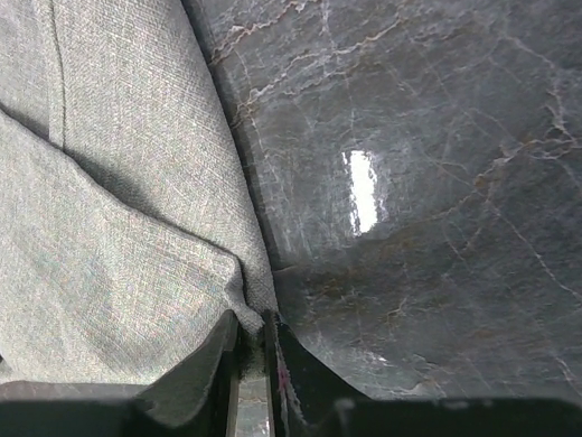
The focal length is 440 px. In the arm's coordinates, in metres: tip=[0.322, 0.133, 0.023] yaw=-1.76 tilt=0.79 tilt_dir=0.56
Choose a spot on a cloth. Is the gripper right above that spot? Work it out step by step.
Cloth: at (69, 157)
Going straight down, the gripper lands at: (251, 321)
Offset right in the image ≈ -0.092 m
Offset up in the image ≈ 0.052 m
Image right, in the arm's axes = (cos(yaw), sin(yaw)) = (cos(-1.76), sin(-1.76)) = (-0.188, -0.982)
Image up, in the arm's axes = (-sin(yaw), cos(yaw)) = (0.982, -0.188)
Move = offset right × image right + offset up × image up = -0.092 × (-0.188, -0.982) + 0.052 × (0.982, -0.188) = (0.068, 0.081) m
Goal = tip + move = (0.322, 0.133) + (0.068, 0.081) = (0.390, 0.214) m
Length of the move = √(0.068² + 0.081²) = 0.106 m
Lined up (within 0.02 m)? 0.106 ≥ 0.02, so no
